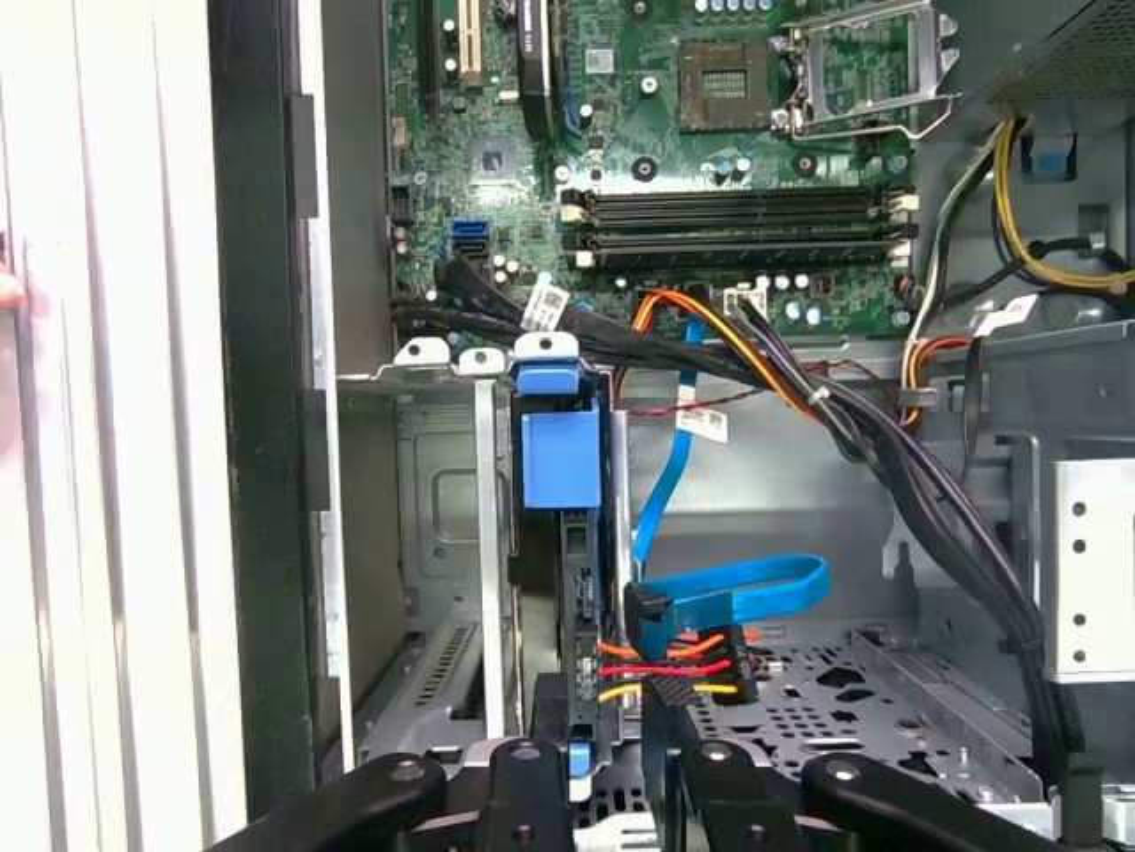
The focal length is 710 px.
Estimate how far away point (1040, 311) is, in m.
0.249
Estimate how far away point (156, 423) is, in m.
0.360
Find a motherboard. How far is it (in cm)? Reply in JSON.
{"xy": [600, 149], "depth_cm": 33.2}
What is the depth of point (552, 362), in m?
0.194
